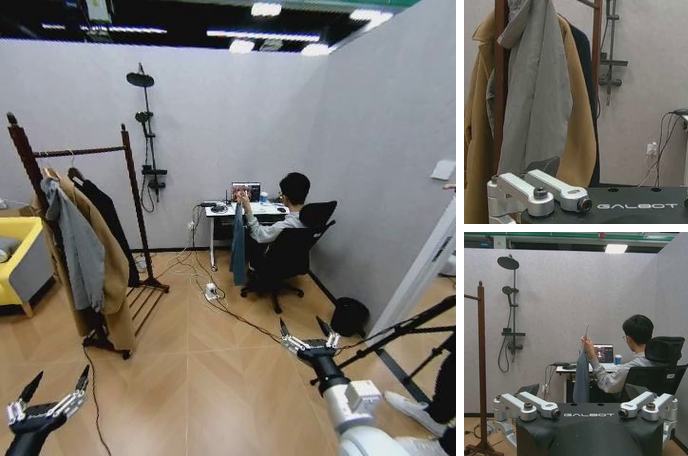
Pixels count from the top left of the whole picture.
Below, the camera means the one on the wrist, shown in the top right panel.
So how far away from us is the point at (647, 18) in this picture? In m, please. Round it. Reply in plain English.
Roughly 2.4 m.
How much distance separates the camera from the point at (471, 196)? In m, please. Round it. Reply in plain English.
1.1 m or so.
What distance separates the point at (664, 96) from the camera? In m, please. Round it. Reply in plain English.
The depth is 2.4 m.
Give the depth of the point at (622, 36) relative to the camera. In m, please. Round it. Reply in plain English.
It's about 2.4 m away.
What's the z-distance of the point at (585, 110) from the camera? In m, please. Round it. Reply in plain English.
The camera is 0.9 m from the point at (585, 110).
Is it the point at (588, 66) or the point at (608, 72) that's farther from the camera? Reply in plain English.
It would be the point at (608, 72).
